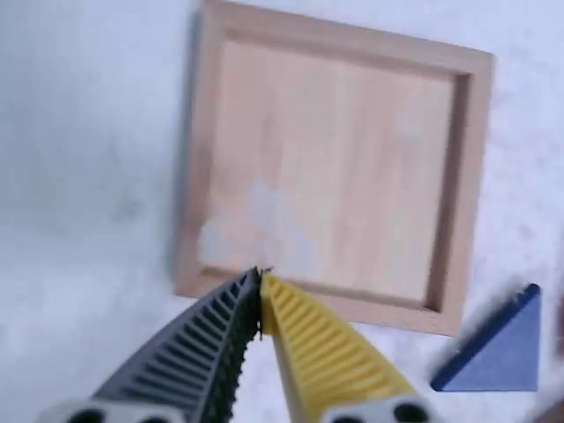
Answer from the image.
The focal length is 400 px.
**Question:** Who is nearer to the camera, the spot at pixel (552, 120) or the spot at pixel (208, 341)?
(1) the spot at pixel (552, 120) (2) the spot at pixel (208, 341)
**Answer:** 2

